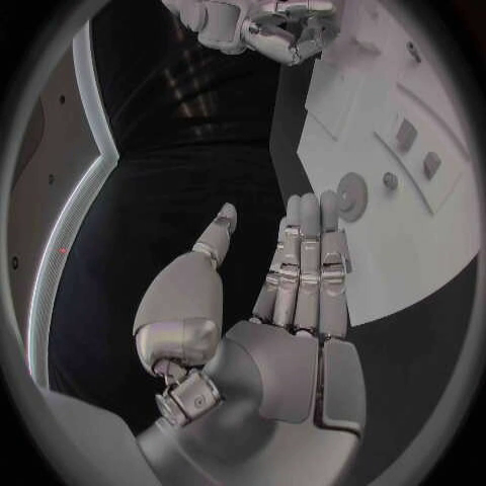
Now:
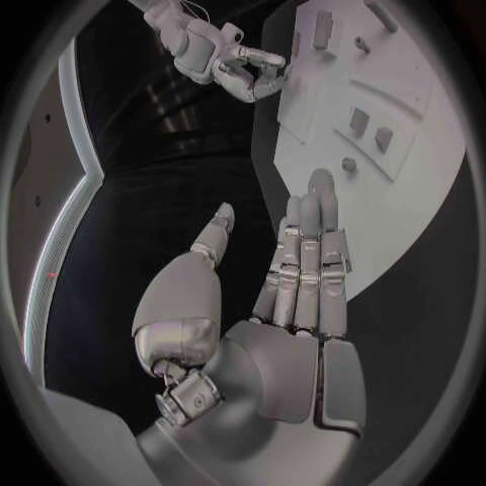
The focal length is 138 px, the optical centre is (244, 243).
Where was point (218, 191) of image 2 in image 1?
[233, 180]
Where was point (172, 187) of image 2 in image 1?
[187, 173]
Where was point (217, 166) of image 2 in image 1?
[233, 154]
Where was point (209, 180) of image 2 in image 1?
[224, 168]
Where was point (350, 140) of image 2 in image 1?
[394, 152]
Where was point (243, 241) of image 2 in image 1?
[257, 234]
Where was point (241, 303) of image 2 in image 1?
[251, 298]
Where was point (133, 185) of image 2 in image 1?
[147, 169]
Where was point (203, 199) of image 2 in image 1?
[217, 188]
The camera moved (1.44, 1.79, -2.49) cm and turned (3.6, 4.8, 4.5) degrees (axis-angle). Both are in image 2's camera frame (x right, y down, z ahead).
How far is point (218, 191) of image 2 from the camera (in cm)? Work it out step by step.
Match in image 1: (233, 180)
Lens distortion: too large to triangulate
Depth by eye ≈ 107.4 cm
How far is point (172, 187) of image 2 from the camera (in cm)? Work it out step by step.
Match in image 1: (187, 173)
Lens distortion: too large to triangulate
Depth by eye ≈ 107.1 cm
